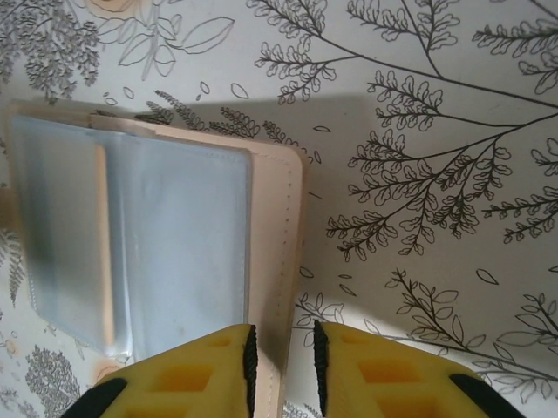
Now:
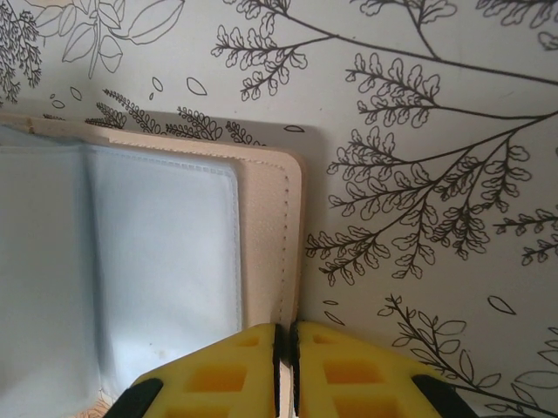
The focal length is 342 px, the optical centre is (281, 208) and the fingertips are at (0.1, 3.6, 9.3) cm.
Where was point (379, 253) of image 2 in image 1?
[388, 234]
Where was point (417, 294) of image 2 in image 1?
[418, 268]
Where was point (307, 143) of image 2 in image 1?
[332, 141]
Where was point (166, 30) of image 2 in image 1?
[216, 43]
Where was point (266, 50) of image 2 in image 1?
[302, 64]
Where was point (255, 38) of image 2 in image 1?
[293, 54]
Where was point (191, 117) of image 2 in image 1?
[233, 117]
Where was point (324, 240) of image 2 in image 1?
[343, 223]
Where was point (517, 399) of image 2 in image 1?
[498, 356]
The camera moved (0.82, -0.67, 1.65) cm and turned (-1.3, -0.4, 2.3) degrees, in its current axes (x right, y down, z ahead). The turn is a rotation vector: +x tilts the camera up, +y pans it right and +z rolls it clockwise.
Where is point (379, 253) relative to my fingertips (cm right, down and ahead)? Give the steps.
In image 1: (388, 234)
Lens distortion: small
Without the rotation = (388, 234) rotated by (1.3, 0.4, -2.3) degrees = (391, 222)
Shift in y = 222 - 253 = -31 px
Pixels from centre = 222 - 208 = 14 px
Depth = (focal length × move down - pixels from centre × move ahead) / shift = (342 × (-0.67) - 14 × 1.65) / (-31) = (-229.14 - 23.1) / (-31) = -252.24 / (-31) = 8.1 cm
Right of the camera = (x - centre x) × depth / focal length = (379 - 281) × 8.1 / 342 = 2.3 cm
Down from the camera = (y - centre y) × depth / focal length = (253 - 208) × 8.1 / 342 = 1.1 cm
Offset = (right, down, depth) - fingertips = (2.3, 1.1, 8.1) - (0.1, 3.6, 9.3) = (2.2, -2.5, -1.2) cm
Would closing now pinch that exact spot? no
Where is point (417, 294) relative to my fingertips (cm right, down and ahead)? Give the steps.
In image 1: (418, 268)
Lens distortion: small
Without the rotation = (418, 268) rotated by (1.3, 0.4, -2.3) degrees = (422, 255)
Shift in y = 255 - 294 = -39 px
Pixels from centre = 255 - 208 = 47 px
Depth = (focal length × move down - pixels from centre × move ahead) / shift = (342 × (-0.67) - 47 × 1.65) / (-39) = (-229.14 - 77.55) / (-39) = -306.69 / (-39) = 7.9 cm
Right of the camera = (x - centre x) × depth / focal length = (417 - 281) × 7.9 / 342 = 3.1 cm
Down from the camera = (y - centre y) × depth / focal length = (294 - 208) × 7.9 / 342 = 2.0 cm
Offset = (right, down, depth) - fingertips = (3.1, 2.0, 7.9) - (0.1, 3.6, 9.3) = (3.0, -1.6, -1.4) cm
Would closing now pinch that exact spot? no
